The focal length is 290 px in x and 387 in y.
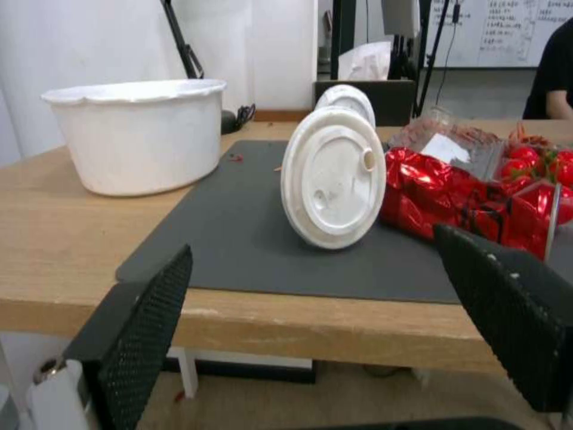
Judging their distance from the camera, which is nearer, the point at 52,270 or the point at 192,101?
the point at 52,270

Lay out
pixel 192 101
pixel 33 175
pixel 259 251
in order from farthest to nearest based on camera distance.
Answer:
pixel 33 175 → pixel 192 101 → pixel 259 251

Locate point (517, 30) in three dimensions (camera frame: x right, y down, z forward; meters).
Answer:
(1.847, -1.126, 2.294)

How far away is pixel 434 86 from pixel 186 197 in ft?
9.276

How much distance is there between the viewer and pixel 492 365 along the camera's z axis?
0.173m

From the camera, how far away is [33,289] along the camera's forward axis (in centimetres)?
22.7

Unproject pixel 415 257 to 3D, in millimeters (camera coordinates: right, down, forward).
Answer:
(107, 24, 239)

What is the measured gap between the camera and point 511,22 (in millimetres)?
2283

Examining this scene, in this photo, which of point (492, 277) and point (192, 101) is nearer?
point (492, 277)

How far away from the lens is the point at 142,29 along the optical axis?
77.2 centimetres

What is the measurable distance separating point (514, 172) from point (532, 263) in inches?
12.79

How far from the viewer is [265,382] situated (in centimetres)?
112.1

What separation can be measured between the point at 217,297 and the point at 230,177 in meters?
0.226

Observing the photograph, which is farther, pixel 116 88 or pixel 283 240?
pixel 116 88

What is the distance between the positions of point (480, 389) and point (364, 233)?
113.3 cm

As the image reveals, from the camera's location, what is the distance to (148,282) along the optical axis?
90mm

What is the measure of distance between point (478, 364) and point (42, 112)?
3.745 feet

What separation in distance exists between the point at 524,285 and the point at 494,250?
1.4 centimetres

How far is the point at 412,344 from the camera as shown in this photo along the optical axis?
178 mm

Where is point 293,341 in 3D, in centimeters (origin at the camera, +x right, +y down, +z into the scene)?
(0.6, 6.0, 19.0)

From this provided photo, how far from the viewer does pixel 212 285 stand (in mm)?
221

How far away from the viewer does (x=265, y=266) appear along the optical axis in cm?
23.8

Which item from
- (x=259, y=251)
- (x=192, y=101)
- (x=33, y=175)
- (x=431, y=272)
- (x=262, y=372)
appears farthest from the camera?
(x=262, y=372)
